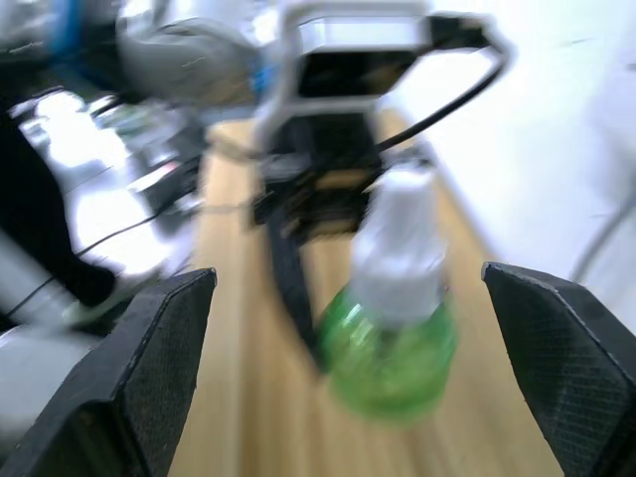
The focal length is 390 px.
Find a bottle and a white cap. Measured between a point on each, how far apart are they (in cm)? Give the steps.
Bottle: pixel (388, 335), depth: about 12.1 cm
White cap: pixel (398, 250), depth: about 10.3 cm
Gap in the image plane: about 2.7 cm
Depth gap = 12.1 - 10.3 = 1.8 cm
Straight-line distance = sqrt(gap in the image plane^2 + depth gap^2) = sqrt(2.7^2 + 1.8^2) = 3.2 cm
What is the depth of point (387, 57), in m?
0.132
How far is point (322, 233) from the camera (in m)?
0.201
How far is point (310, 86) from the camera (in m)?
0.148
